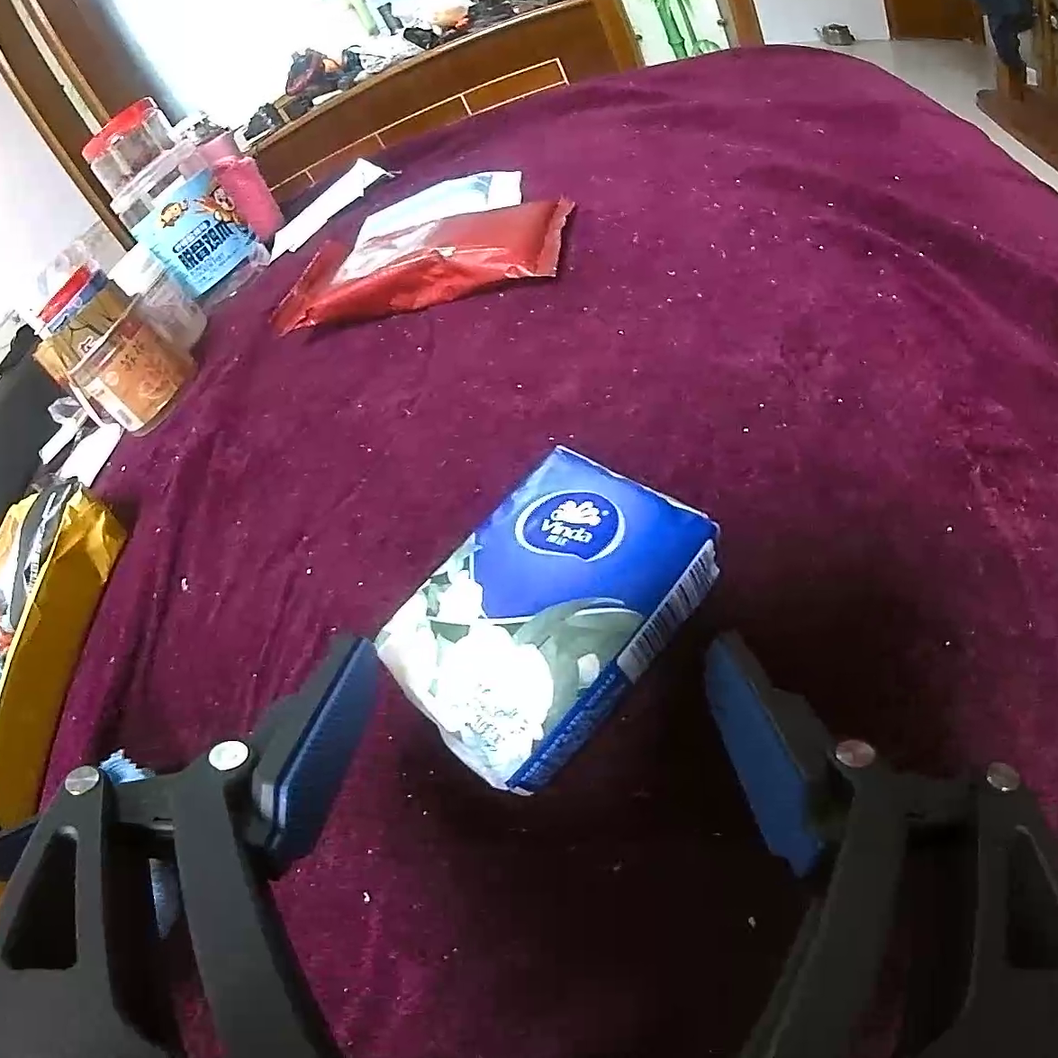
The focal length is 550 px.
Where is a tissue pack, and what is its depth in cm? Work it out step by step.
Location: (527, 637)
Opposite edges: (440, 729), (661, 493)
Size in the image = √((661 - 440)² + (729 - 493)²) = 323 px
Actual size ≈ 7.1 cm
Depth = focal length × actual size / size in the image = 550 × 7.1 / 323 = 12.1 cm
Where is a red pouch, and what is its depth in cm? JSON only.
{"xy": [417, 267], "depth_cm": 26.1}
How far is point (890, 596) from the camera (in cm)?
11.2
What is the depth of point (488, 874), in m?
0.108
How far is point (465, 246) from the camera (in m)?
0.255
